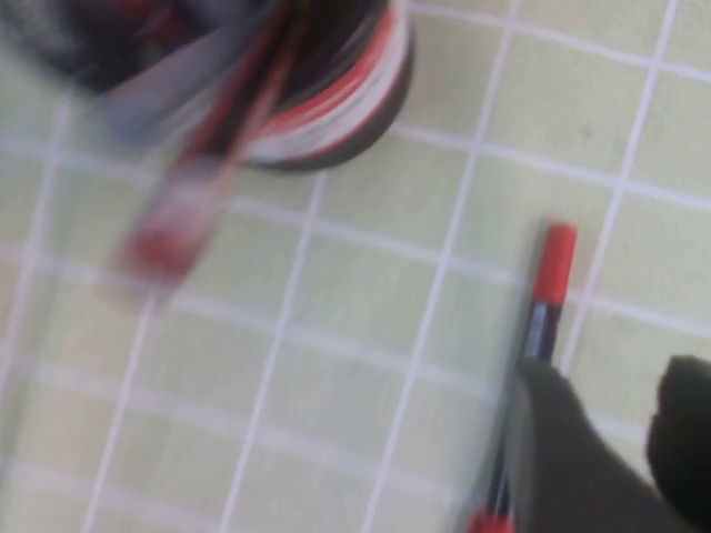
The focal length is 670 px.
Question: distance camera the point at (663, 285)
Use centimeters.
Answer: Approximately 22.1 centimeters.

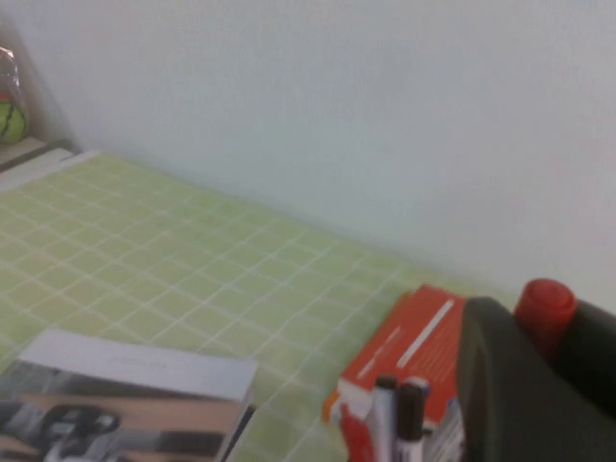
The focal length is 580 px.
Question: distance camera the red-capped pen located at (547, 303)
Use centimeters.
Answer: Approximately 11.2 centimeters.

